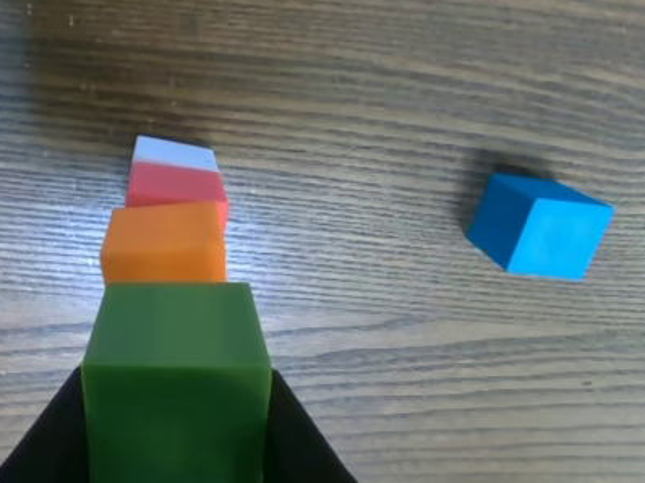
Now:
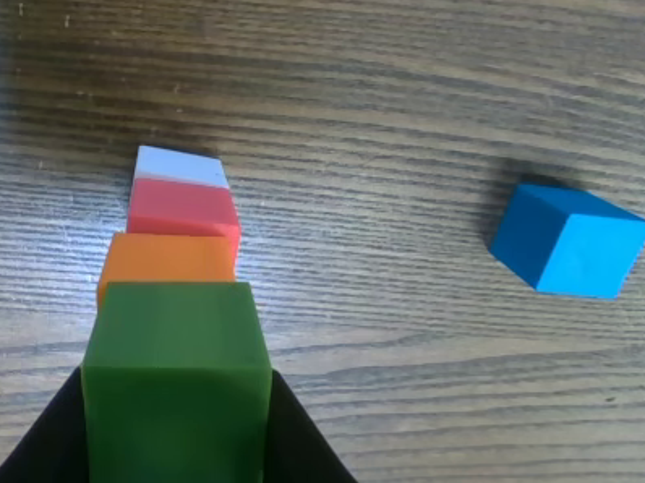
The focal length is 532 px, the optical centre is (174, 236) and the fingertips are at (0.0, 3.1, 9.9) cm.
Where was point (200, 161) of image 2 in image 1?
[194, 151]
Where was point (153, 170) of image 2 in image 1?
[150, 159]
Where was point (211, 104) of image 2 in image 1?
[204, 98]
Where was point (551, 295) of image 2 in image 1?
[527, 281]
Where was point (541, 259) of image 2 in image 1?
[511, 243]
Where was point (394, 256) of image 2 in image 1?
[377, 242]
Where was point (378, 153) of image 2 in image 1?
[360, 144]
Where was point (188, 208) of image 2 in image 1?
[182, 194]
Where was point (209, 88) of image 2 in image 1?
[202, 82]
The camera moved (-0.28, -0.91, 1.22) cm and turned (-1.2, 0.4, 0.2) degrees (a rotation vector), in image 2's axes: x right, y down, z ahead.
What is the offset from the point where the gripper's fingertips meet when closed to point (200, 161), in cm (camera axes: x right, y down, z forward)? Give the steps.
Same point in image 1: (194, 151)
Lens distortion: small
Corrected for the turn = (194, 151) rotated by (1.2, -0.4, -0.2) degrees = (190, 139)
Shift in y = 139 - 161 = -22 px
Pixels from centre = 139 - 236 = -97 px
Depth = (focal length * move down - pixels from centre * move ahead) / shift = (532 * (-0.91) - (-97) * 1.22) / (-22) = (-484.12 - (-118.34)) / (-22) = -365.78 / (-22) = 16.6 cm
Right of the camera = (x - centre x) * depth / focal length = (200 - 174) * 16.6 / 532 = 0.8 cm
Down from the camera = (y - centre y) * depth / focal length = (161 - 236) * 16.6 / 532 = -2.3 cm
From the fingertips = (right, down, depth) - fingertips = (0.8, -2.3, 16.6) - (0.0, 3.1, 9.9) = (0.8, -5.4, 6.7) cm
Between the fingers? no
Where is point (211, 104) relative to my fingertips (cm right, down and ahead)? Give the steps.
Same point in image 1: (204, 98)
Lens distortion: small
Corrected for the turn = (204, 98) rotated by (1.2, -0.4, -0.2) degrees = (200, 86)
Shift in y = 86 - 104 = -18 px
Pixels from centre = 86 - 236 = -150 px
Depth = (focal length * move down - pixels from centre * move ahead) / shift = (532 * (-0.91) - (-150) * 1.22) / (-18) = (-484.12 - (-183)) / (-18) = -301.12 / (-18) = 16.7 cm
Right of the camera = (x - centre x) * depth / focal length = (211 - 174) * 16.7 / 532 = 1.2 cm
Down from the camera = (y - centre y) * depth / focal length = (104 - 236) * 16.7 / 532 = -4.1 cm
From the fingertips = (right, down, depth) - fingertips = (1.2, -4.1, 16.7) - (0.0, 3.1, 9.9) = (1.2, -7.2, 6.8) cm
Between the fingers? no
